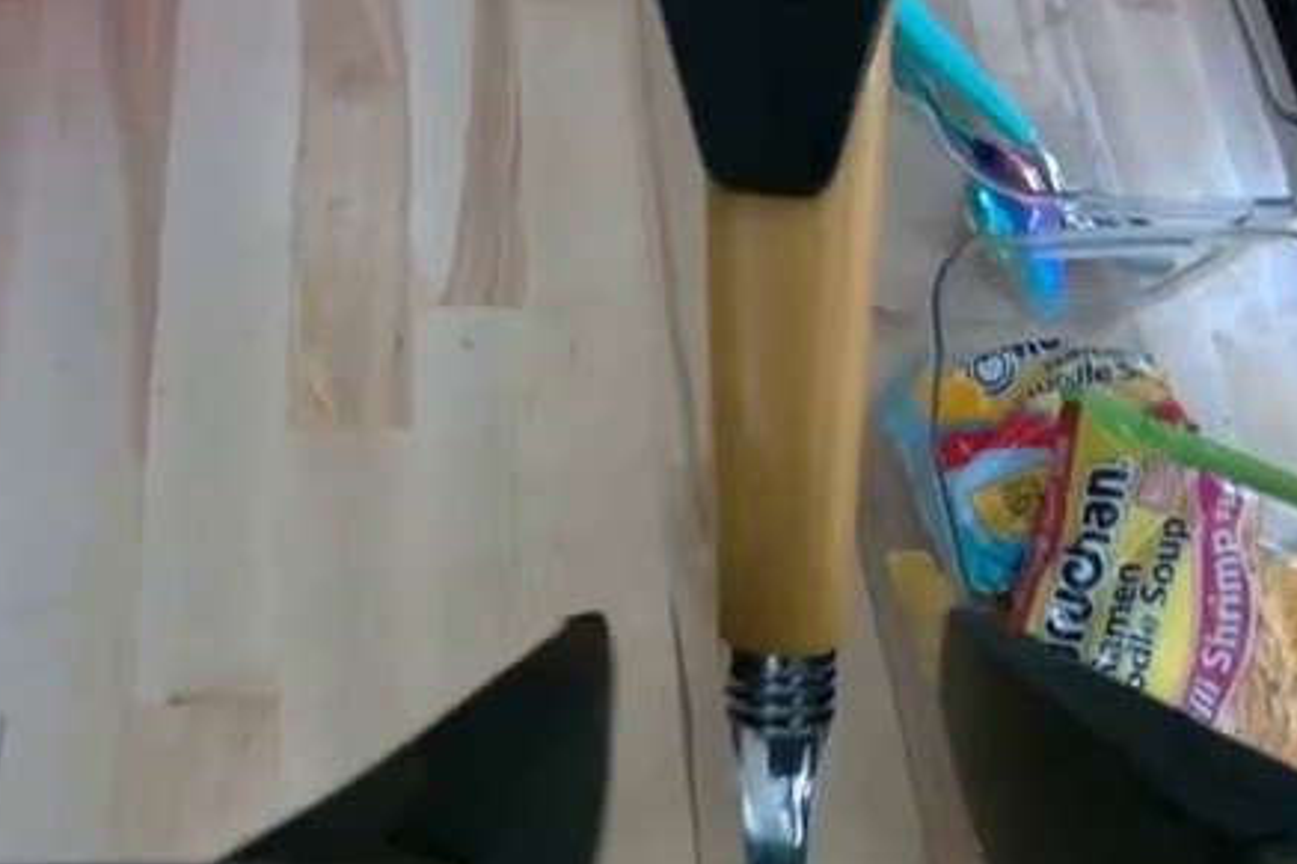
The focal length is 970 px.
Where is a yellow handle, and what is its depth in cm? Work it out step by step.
Position in the image: (787, 244)
Opposite edges: (712, 338), (869, 348)
Apparent size = √((869 − 712)² + (348 − 338)²) = 157 px
Real size ≈ 1.5 cm
Depth = focal length × real size ÷ apparent size = 970 × 1.5 ÷ 157 = 9.3 cm
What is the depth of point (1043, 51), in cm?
47.4
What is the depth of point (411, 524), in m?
0.33
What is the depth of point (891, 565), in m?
0.34
